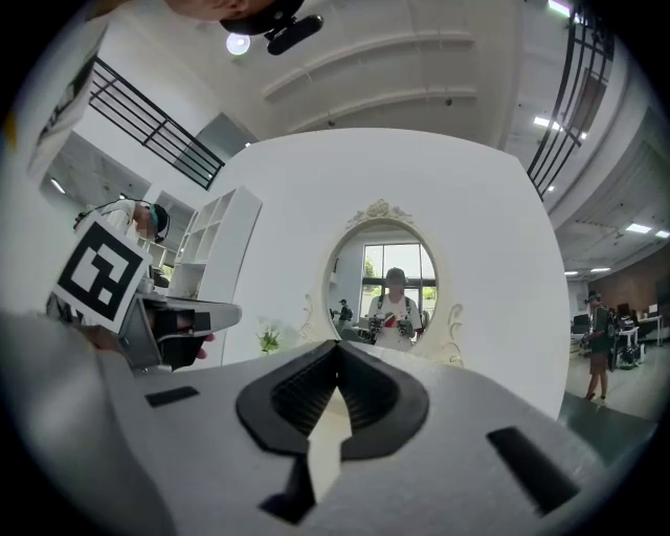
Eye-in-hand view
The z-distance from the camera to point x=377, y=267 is 675 mm.
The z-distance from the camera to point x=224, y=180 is 2159 mm.
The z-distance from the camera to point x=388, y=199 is 723 mm.
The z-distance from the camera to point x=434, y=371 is 62 mm.
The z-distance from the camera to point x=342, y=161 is 982 mm.
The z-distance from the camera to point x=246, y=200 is 1109 mm.
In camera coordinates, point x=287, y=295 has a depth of 786 mm.
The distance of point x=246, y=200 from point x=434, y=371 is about 1415 mm.
